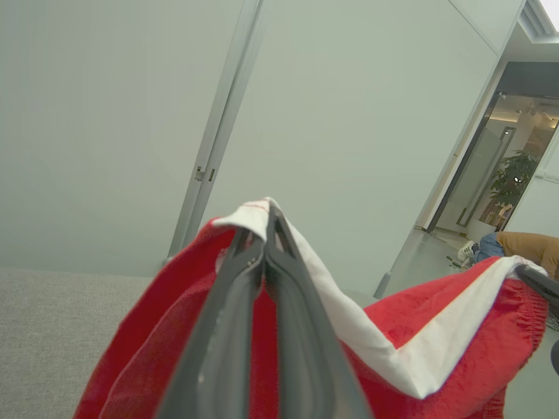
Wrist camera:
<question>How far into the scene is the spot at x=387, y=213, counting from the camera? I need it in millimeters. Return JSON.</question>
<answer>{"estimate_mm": 1110}</answer>
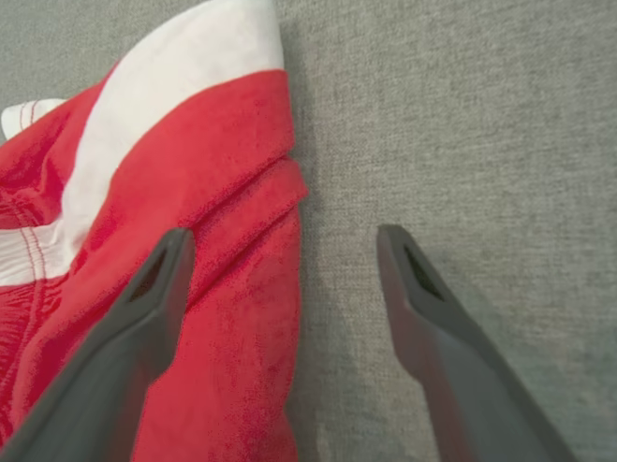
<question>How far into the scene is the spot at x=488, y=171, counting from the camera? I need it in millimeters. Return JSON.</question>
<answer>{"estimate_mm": 116}</answer>
